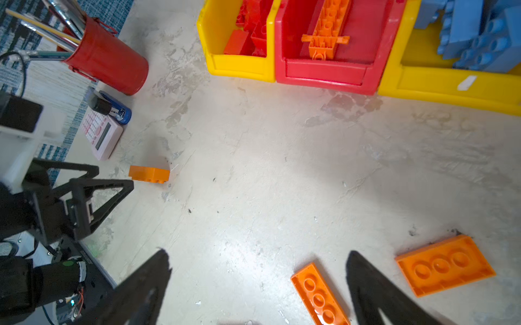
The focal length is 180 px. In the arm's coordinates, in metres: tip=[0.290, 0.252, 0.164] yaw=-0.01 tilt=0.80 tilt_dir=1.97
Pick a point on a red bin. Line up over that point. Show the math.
Red bin: at (104, 59)
Going straight down, the gripper lands at: (303, 233)
Offset right in the picture ~ -0.338 m
Offset up in the picture ~ 0.283 m
Picture right, in the arm's axes = (cos(yaw), sin(yaw)) = (cos(-0.01), sin(-0.01)) = (1.000, -0.010)
Picture up, in the arm's axes = (-sin(yaw), cos(yaw)) = (0.010, 1.000)
Move = offset right * picture right + offset up * picture up = -0.338 * (1.000, -0.010) + 0.283 * (0.010, 1.000) = (-0.335, 0.286) m
Goal = tip + move = (0.290, 0.252) + (-0.335, 0.286) = (-0.045, 0.538) m
Length of the move = sqrt((-0.335)**2 + 0.286**2) = 0.440 m
Lined up already (within 0.02 m)? 0.440 >= 0.02, so no
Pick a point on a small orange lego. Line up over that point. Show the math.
Small orange lego: at (147, 174)
Going straight down, the gripper lands at: (303, 233)
Offset right in the picture ~ -0.251 m
Offset up in the picture ~ 0.081 m
Picture right, in the arm's axes = (cos(yaw), sin(yaw)) = (cos(-0.01), sin(-0.01)) = (1.000, -0.010)
Picture up, in the arm's axes = (-sin(yaw), cos(yaw)) = (0.010, 1.000)
Move = offset right * picture right + offset up * picture up = -0.251 * (1.000, -0.010) + 0.081 * (0.010, 1.000) = (-0.250, 0.084) m
Goal = tip + move = (0.290, 0.252) + (-0.250, 0.084) = (0.040, 0.336) m
Length of the move = sqrt((-0.250)**2 + 0.084**2) = 0.264 m
Lined up already (within 0.02 m)? 0.264 >= 0.02, so no
